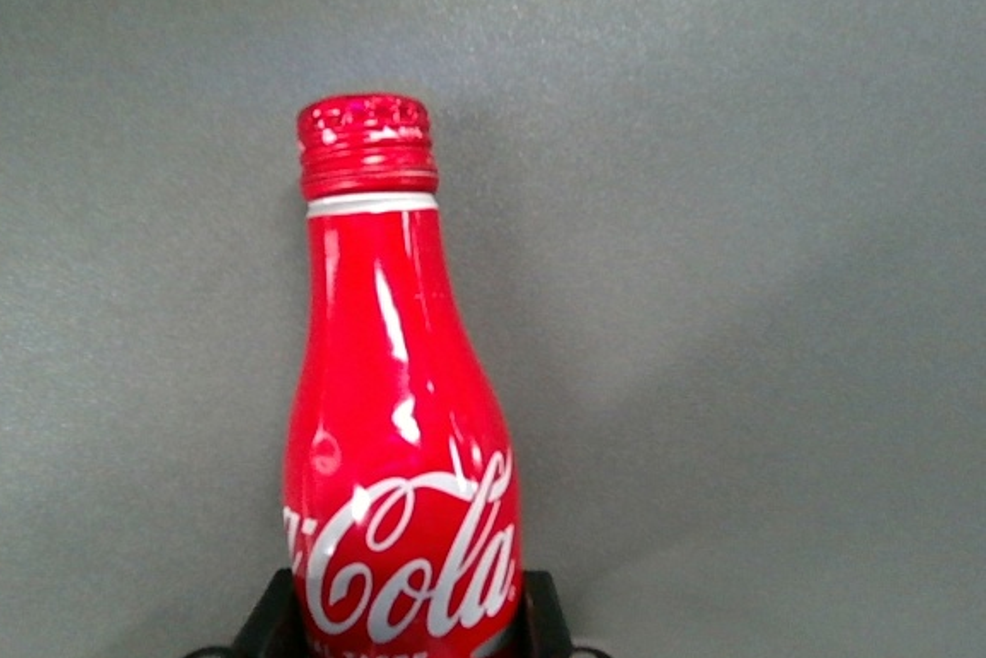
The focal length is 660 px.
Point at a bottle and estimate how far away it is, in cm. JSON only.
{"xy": [399, 469], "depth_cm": 11.8}
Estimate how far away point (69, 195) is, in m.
0.157
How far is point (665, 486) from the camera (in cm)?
17.9
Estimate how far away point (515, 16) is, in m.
0.158
